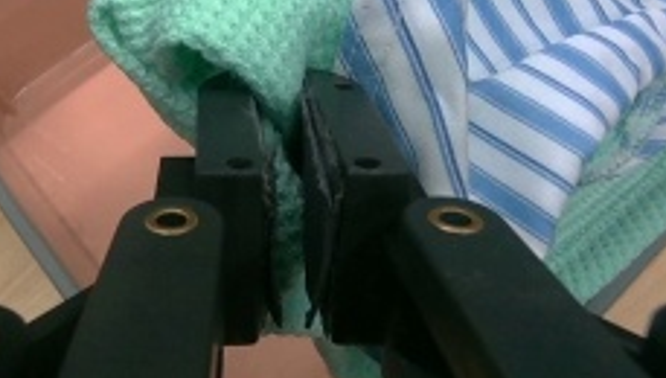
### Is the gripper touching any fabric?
Yes, there is fabric between its jaws.

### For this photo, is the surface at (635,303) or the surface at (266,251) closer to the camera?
surface at (266,251)

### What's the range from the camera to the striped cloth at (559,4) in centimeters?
14.3

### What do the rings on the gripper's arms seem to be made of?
They seem to be made of a brass-like metal.

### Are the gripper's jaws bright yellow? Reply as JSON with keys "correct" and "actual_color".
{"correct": false, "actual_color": "black"}

